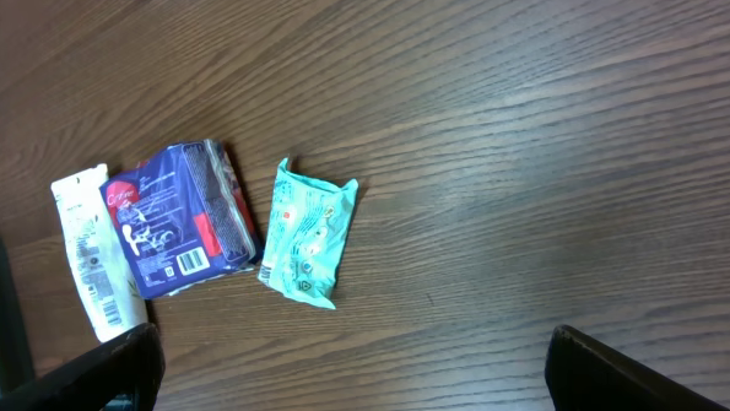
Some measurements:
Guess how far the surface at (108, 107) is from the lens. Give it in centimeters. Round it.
44 centimeters.
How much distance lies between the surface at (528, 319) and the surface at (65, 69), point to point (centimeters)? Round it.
57 centimeters.
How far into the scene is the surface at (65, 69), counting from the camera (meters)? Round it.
0.47 meters.
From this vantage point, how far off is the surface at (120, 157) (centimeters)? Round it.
44 centimeters.
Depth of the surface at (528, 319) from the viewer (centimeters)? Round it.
30 centimeters.
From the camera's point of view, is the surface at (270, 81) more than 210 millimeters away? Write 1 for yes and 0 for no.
1
